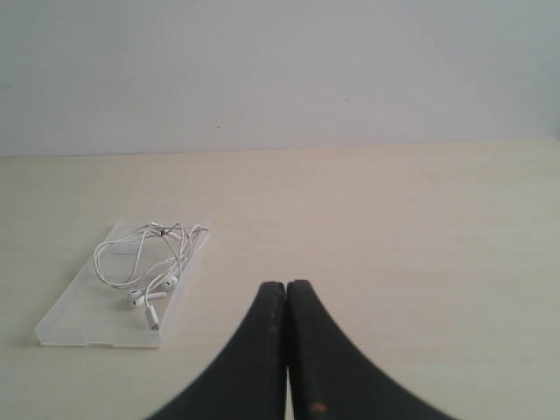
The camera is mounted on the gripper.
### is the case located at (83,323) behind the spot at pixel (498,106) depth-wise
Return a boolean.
false

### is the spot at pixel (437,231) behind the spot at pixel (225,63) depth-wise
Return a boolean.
false

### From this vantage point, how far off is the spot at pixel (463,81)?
~0.658 meters

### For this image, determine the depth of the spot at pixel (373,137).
~0.711 meters

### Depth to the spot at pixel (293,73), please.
~0.659 meters

